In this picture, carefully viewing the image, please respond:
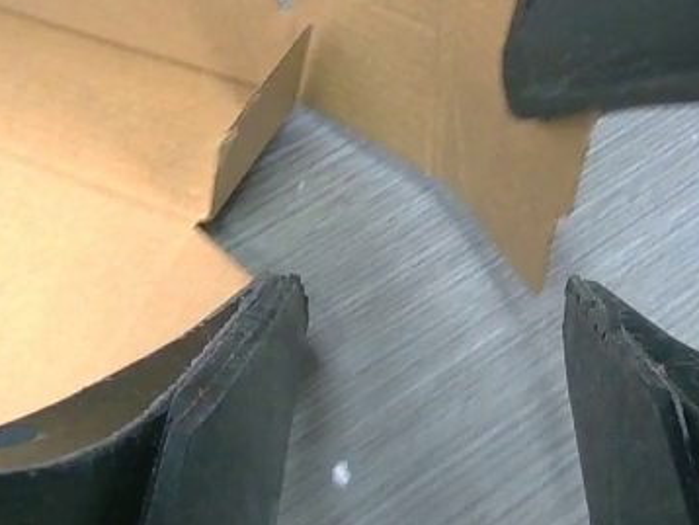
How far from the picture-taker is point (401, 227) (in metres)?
0.218

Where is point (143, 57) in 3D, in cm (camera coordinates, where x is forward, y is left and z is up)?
(25.4, 6.6, 6.7)

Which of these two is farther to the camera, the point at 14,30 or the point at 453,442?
the point at 14,30

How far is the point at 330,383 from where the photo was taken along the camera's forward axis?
20.1cm

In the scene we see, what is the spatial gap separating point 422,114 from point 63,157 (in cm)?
11.1

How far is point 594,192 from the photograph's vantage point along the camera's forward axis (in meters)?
0.214

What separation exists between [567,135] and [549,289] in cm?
7.4

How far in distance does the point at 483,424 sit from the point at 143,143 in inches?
5.14

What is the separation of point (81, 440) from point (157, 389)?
0.056ft

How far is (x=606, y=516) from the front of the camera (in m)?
0.120

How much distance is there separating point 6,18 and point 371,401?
0.602ft

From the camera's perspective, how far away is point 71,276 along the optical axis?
0.726 ft

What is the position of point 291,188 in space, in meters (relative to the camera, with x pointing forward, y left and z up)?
(0.228, 0.016, 0.022)

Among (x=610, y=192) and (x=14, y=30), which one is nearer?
(x=610, y=192)

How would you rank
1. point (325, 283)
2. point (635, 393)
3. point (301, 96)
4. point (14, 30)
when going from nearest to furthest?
point (635, 393), point (325, 283), point (301, 96), point (14, 30)

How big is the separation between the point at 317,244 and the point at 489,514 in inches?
3.35

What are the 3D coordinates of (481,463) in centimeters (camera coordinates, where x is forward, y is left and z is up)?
(18.7, -3.2, -4.9)

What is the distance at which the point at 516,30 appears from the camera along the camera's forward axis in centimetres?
13.1

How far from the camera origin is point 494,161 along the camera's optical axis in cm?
17.3

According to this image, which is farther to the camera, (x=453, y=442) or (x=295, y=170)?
(x=295, y=170)

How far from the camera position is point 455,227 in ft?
0.707

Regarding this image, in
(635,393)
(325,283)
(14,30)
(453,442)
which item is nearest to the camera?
(635,393)

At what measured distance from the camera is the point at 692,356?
0.100 meters
